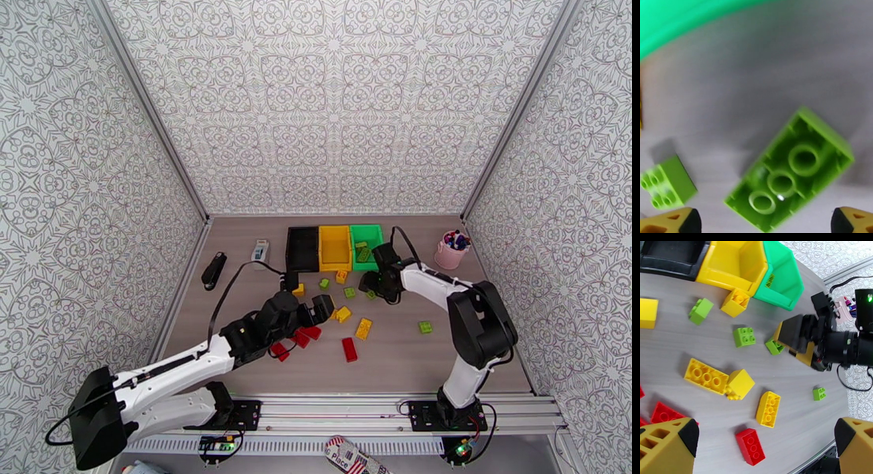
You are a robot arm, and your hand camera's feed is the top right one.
1. What planar nudge makes the fingers point straight at the lime brick at pixel <790, 178>? Answer in cm. Write numbers in words.
right one centimetre, up two centimetres
2. Determine the axial distance between the fingertips and the lime brick at pixel <790, 178>. Answer in cm. Write numbers in words.
one centimetre
